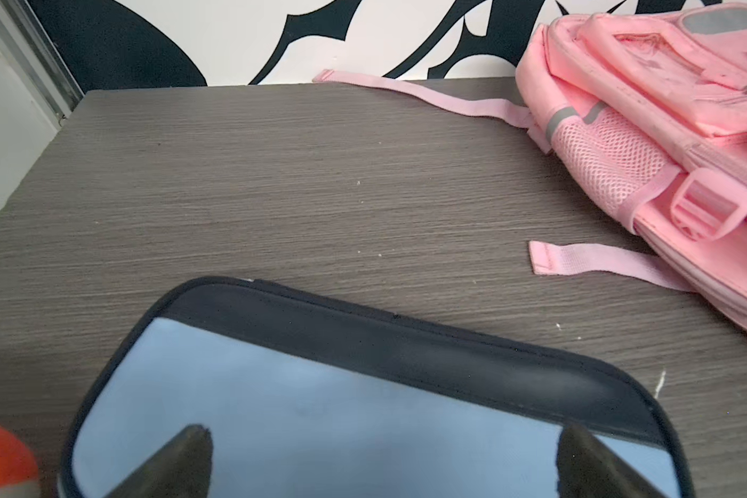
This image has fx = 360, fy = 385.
- Would pushing the grey reflective strip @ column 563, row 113 toward the gripper mean moving it leftward in the camera's view?
= yes
- Holding the grey reflective strip still, which way must the gripper be shifted, left or right as the camera sees it, to end up at the grey reflective strip?
= right
